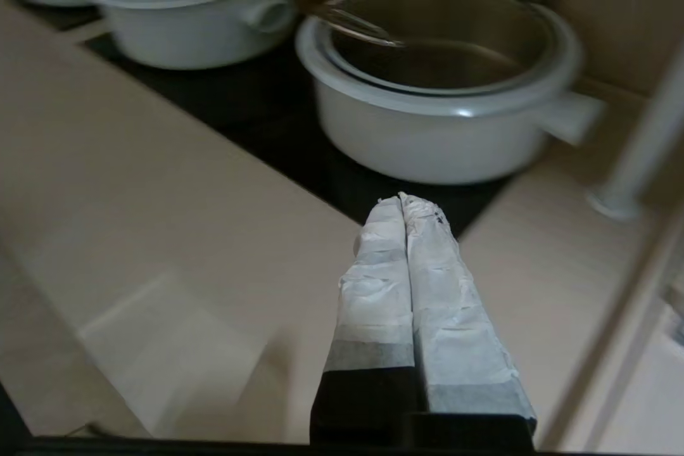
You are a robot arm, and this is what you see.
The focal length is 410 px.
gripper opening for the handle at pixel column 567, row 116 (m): 0.053
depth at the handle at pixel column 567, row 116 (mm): 428
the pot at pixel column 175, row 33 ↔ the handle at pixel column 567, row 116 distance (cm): 57.4
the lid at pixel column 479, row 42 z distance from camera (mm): 616
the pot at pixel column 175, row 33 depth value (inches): 24.5
